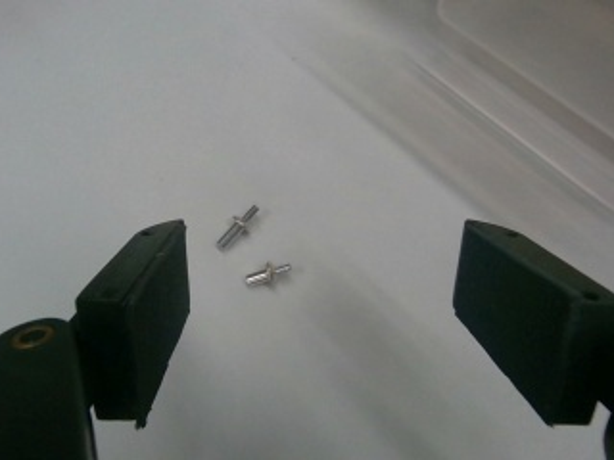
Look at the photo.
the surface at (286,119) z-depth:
18.5 centimeters
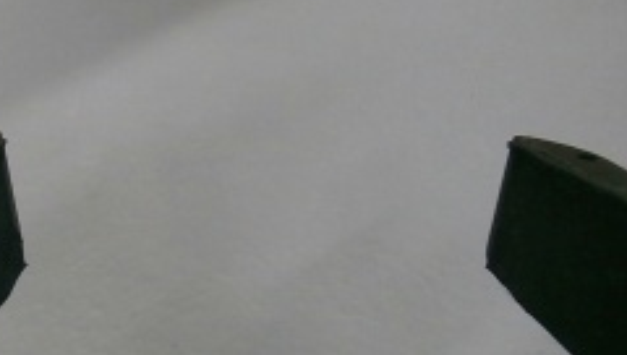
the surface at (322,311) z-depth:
16.0 centimeters
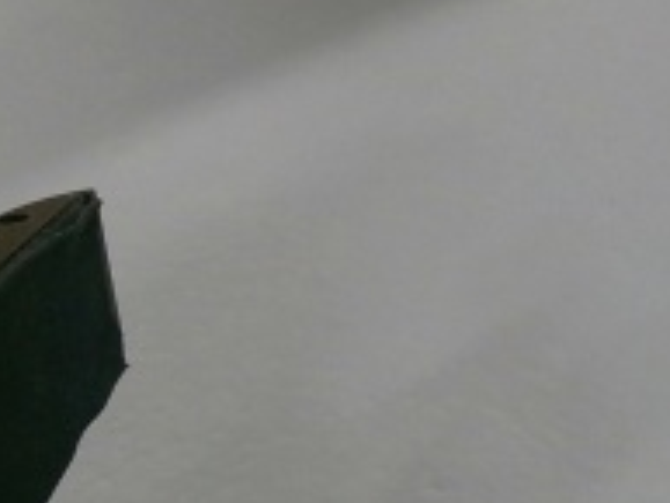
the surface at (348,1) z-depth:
24.8 centimeters
